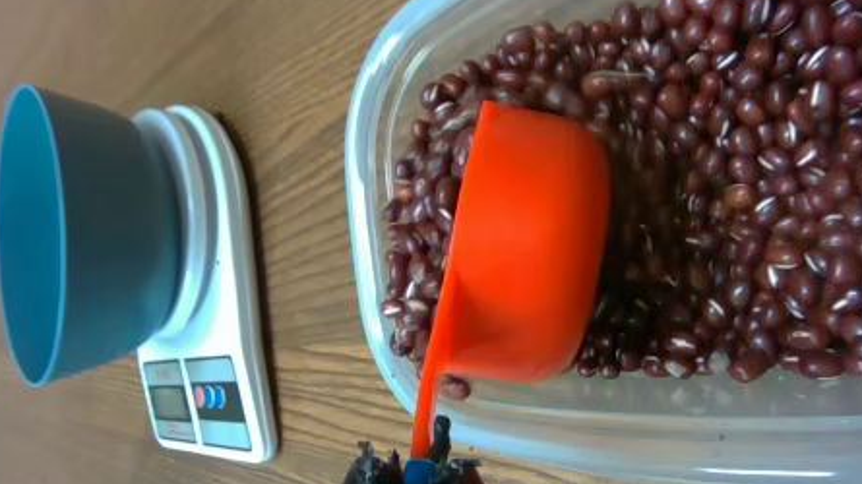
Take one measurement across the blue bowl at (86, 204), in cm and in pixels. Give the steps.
Physical span ≈ 13.8 cm
Opposite edges: (82, 101), (92, 366)
Apparent span = √((92 - 82)² + (366 - 101)²) = 265 px
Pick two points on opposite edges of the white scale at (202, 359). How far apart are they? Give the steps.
Physical span ≈ 21.1 cm
Opposite edges: (172, 107), (214, 455)
Apparent span = √((214 - 172)² + (455 - 107)²) = 351 px
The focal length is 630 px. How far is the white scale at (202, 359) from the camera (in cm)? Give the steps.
Distance from the camera = focal length · physical span / apparent span = 630 · 21.1 / 351 = 37.9 cm
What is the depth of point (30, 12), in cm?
67.6
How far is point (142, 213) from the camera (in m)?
0.321
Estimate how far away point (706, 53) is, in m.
0.142
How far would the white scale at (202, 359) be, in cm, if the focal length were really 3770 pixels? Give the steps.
Distance from the camera = focal length · physical span / apparent span = 3770 · 21.1 / 351 = 226.6 cm
